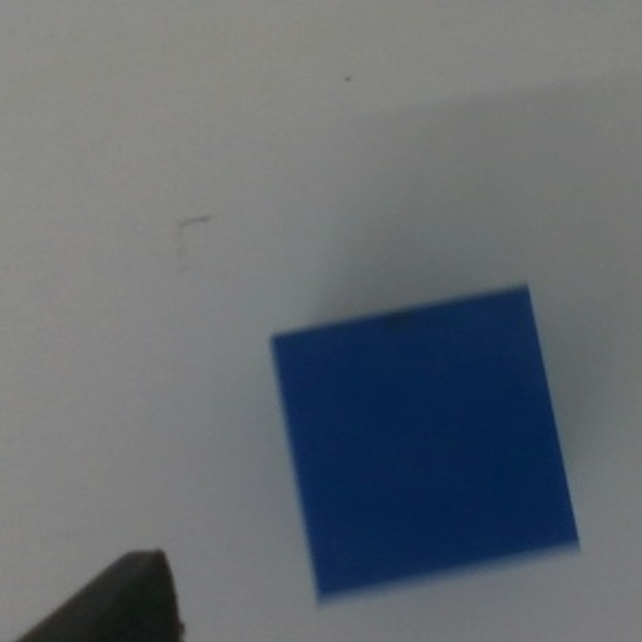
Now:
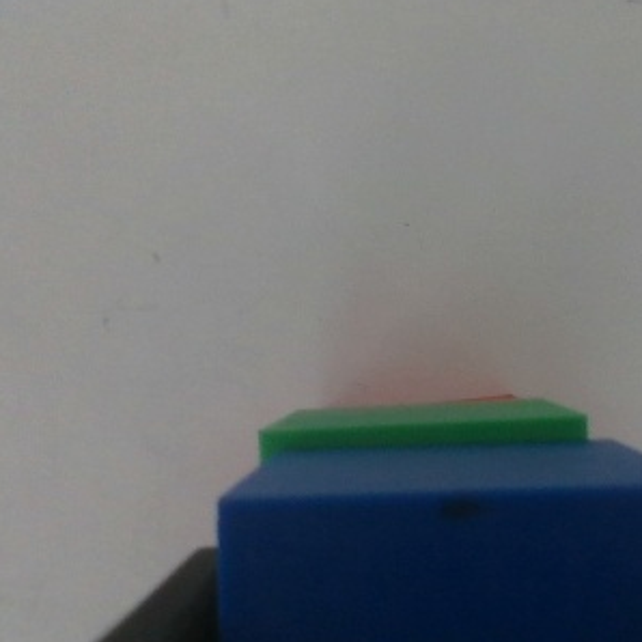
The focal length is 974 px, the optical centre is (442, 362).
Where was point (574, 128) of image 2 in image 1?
out of view
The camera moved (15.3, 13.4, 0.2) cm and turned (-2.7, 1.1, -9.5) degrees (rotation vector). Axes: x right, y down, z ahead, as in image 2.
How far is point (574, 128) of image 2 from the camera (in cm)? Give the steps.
Same point in image 1: out of view, so can't triangulate
Depth by eye ≈ 25.7 cm
